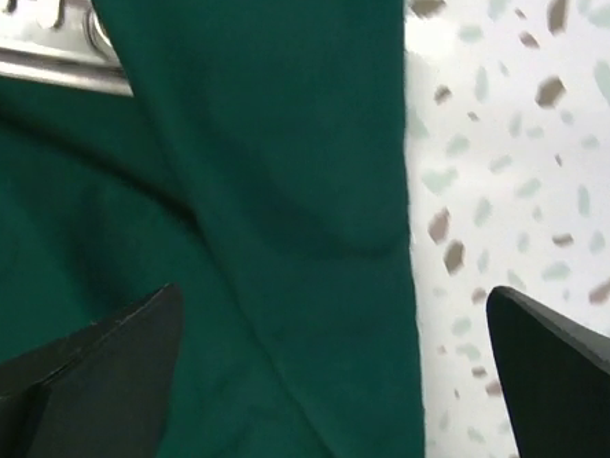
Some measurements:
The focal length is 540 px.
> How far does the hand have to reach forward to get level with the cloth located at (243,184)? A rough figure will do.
11 centimetres
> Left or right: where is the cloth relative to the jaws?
left
